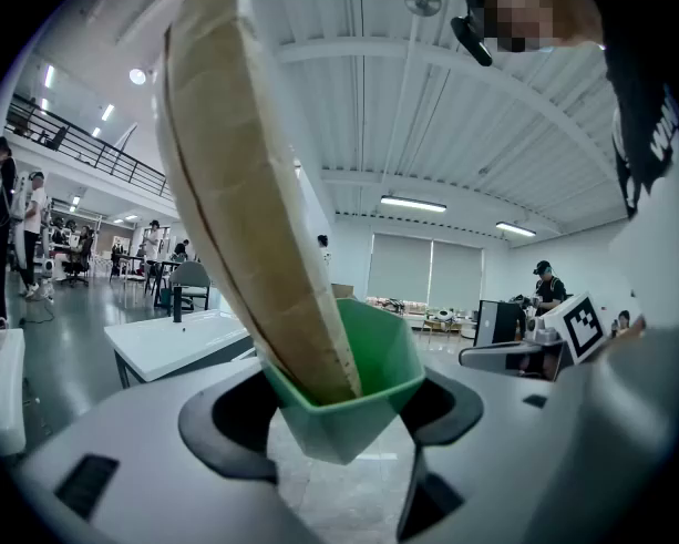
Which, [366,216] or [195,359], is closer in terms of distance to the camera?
[195,359]

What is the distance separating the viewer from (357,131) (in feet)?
5.596

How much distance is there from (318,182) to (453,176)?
7.222 feet

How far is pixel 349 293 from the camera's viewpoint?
13.829 feet

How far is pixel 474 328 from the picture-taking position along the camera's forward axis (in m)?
3.627

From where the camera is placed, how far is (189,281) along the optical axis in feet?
4.749

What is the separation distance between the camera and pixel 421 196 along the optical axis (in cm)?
284.9

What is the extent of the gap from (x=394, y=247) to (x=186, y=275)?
14.411ft

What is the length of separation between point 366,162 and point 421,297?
11.746 feet

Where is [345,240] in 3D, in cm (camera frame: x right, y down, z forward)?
(15.0, -84.3, 447.3)

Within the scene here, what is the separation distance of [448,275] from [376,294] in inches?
83.72

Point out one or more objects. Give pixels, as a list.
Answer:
- tan stick (259,213)
- green cup (359,391)

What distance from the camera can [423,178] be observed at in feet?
7.911

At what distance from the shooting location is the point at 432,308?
4196mm

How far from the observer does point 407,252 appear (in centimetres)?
437.5

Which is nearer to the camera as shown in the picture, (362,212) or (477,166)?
(477,166)

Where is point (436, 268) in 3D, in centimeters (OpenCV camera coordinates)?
(268.9, -10.0, 424.7)
